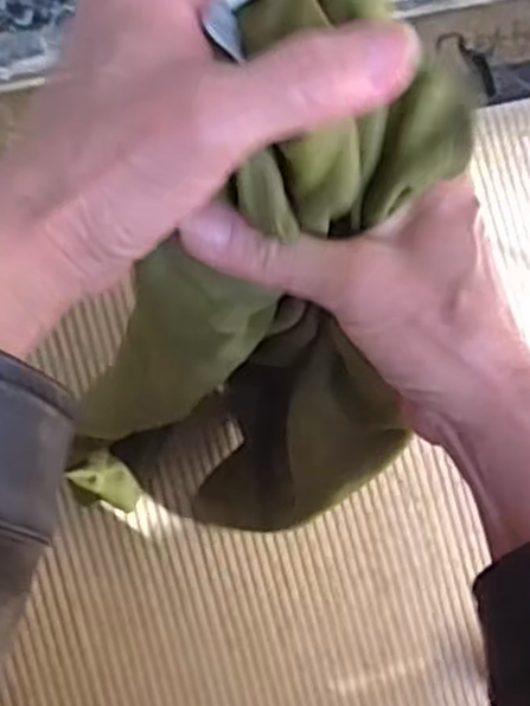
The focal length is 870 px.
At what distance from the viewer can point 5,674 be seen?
24.95 inches

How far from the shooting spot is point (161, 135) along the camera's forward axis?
0.225 meters

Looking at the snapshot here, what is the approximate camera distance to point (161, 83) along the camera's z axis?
223 mm

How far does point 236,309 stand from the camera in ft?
1.008

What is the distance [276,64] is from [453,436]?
123 millimetres

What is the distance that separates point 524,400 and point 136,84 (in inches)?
5.42

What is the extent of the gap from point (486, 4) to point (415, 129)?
0.637 metres

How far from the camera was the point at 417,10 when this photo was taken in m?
0.828

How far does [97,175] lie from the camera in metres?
0.228

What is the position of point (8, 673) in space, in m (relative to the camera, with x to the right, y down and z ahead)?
(-0.193, 0.240, 0.633)

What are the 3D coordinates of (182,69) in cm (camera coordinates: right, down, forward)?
(-1.9, -6.4, 22.4)

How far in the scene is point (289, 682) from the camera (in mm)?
651

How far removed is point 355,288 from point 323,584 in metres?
0.442

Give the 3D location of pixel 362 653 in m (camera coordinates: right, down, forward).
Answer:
(0.075, 0.234, 0.647)

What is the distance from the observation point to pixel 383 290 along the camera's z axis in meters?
0.269

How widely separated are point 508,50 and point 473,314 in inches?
25.22

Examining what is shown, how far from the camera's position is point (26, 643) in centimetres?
64.0

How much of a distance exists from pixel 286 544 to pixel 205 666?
116 millimetres
